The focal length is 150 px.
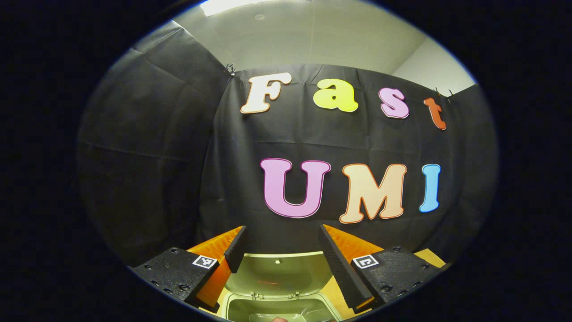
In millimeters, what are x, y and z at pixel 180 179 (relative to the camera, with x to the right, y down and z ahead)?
(-461, 85, 491)

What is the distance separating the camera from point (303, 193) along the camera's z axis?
0.572 metres

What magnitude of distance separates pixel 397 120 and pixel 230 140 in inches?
34.36

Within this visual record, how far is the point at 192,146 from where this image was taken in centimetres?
55.7

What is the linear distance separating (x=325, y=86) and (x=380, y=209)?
73.3cm

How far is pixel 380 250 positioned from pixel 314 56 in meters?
1.116

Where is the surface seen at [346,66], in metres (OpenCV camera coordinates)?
(0.373, -0.670, 0.615)

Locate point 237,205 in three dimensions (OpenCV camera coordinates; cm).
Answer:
(-22.9, 23.1, 62.1)

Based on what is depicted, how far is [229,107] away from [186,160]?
0.402 meters

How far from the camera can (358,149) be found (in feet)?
1.814

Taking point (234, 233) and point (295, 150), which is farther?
point (295, 150)

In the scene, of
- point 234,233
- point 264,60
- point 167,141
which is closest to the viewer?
point 234,233

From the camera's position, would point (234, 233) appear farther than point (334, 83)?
No

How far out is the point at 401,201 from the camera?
0.472 meters

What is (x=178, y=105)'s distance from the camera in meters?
0.407

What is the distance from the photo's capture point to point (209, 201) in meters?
0.649

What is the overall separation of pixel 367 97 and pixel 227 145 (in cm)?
78.4

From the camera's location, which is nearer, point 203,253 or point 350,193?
point 203,253

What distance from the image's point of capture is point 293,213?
56.6cm

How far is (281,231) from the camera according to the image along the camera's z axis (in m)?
0.567

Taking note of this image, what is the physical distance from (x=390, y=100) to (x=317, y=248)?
3.044ft

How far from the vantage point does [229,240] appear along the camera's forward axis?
0.345ft

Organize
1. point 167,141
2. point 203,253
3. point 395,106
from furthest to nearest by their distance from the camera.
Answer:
point 395,106, point 167,141, point 203,253
